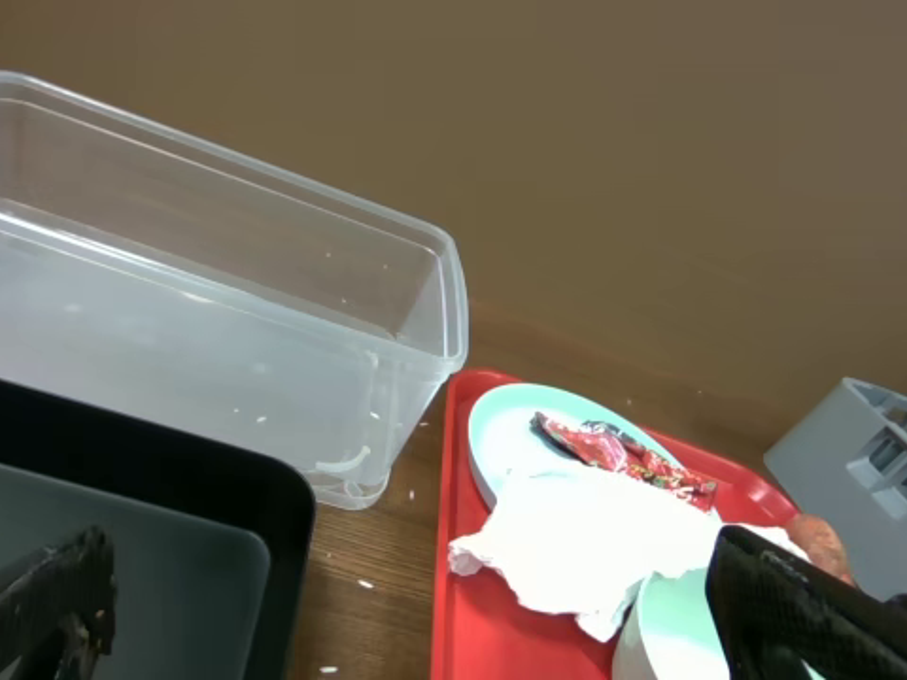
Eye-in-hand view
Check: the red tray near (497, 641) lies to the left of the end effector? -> no
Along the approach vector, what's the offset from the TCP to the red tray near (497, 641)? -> 12.9 cm forward.
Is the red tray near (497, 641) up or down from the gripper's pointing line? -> Down.
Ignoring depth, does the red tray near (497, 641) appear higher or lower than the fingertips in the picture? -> Lower.
